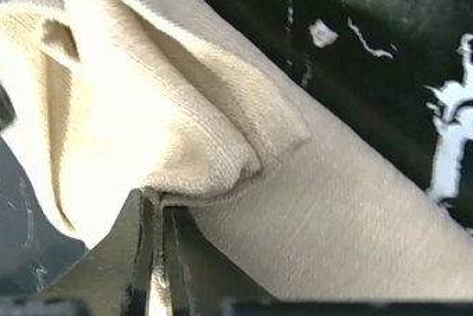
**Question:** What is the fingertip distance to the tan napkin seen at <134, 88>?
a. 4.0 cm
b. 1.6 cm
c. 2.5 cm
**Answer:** a

